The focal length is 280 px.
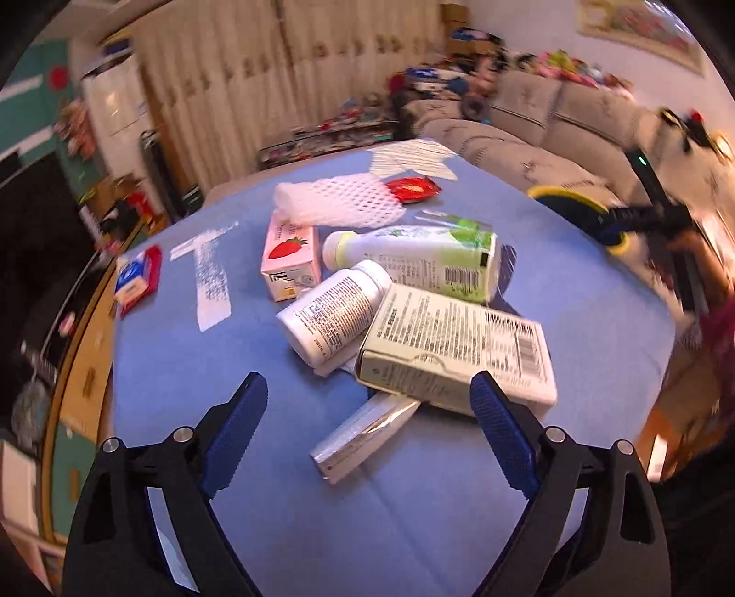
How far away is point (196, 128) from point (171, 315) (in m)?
2.729

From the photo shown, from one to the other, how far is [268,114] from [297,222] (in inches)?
108.15

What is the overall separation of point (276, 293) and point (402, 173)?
31.5 cm

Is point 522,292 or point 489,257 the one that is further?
point 522,292

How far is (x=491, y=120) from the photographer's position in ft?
5.717

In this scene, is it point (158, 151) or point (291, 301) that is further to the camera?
point (158, 151)

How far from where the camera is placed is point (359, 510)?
140mm

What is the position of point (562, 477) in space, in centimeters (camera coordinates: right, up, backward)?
(4.9, -4.4, -4.7)

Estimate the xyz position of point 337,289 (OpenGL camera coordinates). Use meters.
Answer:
(-0.019, 0.010, -0.199)

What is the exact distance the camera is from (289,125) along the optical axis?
2.348 metres

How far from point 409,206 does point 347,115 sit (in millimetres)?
2549

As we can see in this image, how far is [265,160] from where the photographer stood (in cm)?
222.9

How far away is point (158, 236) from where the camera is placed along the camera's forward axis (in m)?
0.376

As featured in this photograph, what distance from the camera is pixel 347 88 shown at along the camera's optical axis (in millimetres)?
2256

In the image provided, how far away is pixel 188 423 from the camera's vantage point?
0.607 feet

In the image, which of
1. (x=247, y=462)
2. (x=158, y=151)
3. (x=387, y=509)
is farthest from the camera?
(x=158, y=151)

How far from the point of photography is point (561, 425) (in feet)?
0.510

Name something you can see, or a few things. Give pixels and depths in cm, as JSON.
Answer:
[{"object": "bench", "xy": [574, 322], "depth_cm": 21.5}, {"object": "silver wrapper", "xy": [362, 434], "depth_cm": 14.4}, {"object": "receipt", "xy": [208, 276], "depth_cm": 31.2}, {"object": "pale green carton", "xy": [459, 354], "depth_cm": 15.2}, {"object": "small red-and-blue pack", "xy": [137, 280], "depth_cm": 28.5}, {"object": "red wrapper", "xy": [411, 189], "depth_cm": 37.0}]
